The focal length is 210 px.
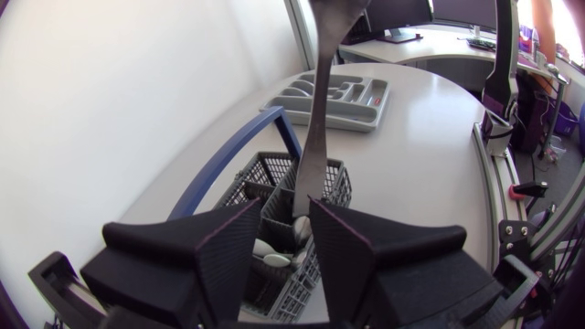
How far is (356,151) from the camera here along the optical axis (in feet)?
1.48

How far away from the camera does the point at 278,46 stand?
114.1 cm

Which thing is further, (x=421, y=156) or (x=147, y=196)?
(x=147, y=196)

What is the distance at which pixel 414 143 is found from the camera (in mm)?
408

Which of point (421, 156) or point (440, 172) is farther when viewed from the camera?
point (421, 156)

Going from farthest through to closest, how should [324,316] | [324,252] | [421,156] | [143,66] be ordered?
[143,66], [421,156], [324,316], [324,252]

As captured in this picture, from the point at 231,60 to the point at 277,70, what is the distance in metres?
0.36

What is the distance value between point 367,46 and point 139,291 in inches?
56.08

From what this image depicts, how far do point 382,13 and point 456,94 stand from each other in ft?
2.64

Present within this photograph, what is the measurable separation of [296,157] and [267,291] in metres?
0.21

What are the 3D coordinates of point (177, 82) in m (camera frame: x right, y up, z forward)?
(-0.389, 0.244, 0.663)

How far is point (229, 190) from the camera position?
0.30 m

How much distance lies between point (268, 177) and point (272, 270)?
0.18 m

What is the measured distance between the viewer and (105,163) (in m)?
0.46

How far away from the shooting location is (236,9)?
0.83m

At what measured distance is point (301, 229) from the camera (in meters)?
0.21

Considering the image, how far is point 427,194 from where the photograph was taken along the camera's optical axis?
1.002ft

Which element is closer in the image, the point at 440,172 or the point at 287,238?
the point at 287,238

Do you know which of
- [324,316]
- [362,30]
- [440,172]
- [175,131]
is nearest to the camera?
[324,316]

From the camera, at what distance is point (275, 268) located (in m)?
0.20

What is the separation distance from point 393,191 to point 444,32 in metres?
1.88

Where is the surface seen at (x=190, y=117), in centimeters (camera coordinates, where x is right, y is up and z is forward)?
(-35.7, 12.1, 73.2)

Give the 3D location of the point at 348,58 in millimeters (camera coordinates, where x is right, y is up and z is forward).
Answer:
(444, 625, 1277)
